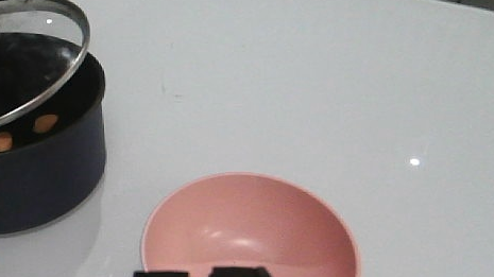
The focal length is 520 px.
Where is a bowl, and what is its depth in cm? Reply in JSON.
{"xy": [230, 219], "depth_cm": 39.3}
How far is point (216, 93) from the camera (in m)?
0.561
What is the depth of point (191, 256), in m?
0.381
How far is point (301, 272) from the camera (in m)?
0.364
